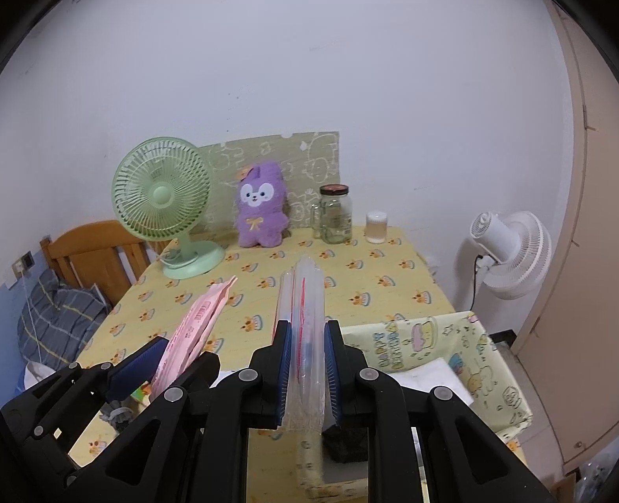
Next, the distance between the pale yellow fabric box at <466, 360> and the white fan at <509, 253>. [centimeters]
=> roughly 52.3 cm
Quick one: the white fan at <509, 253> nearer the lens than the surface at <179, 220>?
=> no
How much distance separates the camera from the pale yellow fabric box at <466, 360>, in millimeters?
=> roughly 209 mm
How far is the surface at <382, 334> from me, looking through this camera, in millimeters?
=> roughly 224 mm
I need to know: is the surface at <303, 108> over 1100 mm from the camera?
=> no
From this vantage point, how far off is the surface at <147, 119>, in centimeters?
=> roughly 54.2 cm
